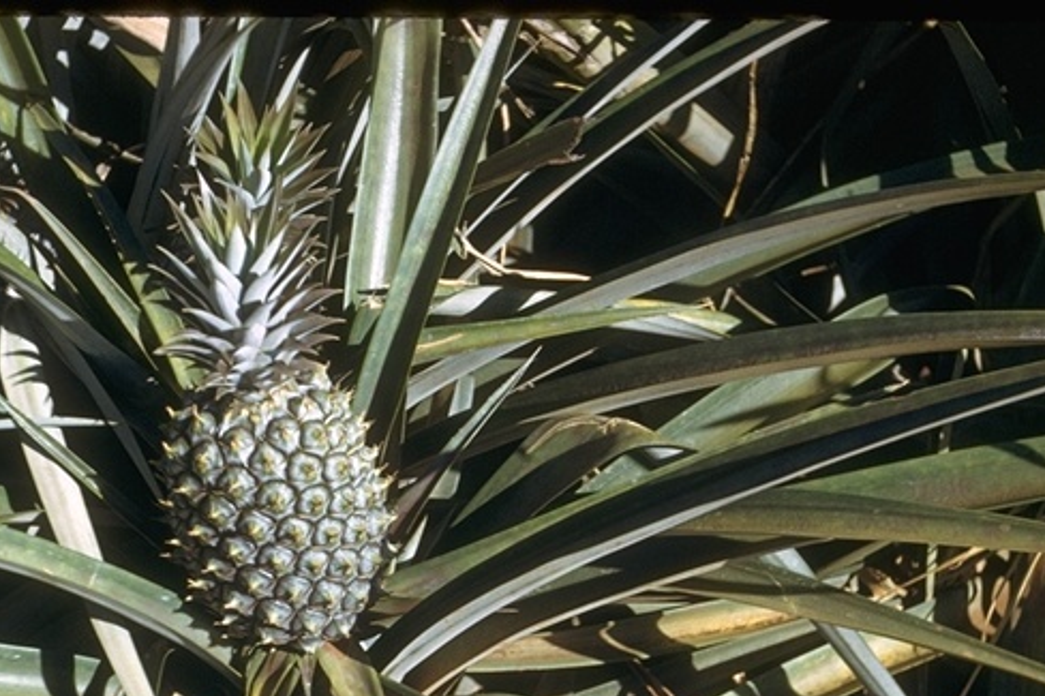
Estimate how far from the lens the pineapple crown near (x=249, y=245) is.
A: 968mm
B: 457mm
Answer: A
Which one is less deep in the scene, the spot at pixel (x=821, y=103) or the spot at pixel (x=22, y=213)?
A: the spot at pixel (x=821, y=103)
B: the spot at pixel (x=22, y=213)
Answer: B
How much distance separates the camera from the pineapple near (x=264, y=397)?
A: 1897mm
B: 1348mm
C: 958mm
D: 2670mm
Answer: C
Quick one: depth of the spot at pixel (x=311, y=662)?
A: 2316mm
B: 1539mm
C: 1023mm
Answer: C
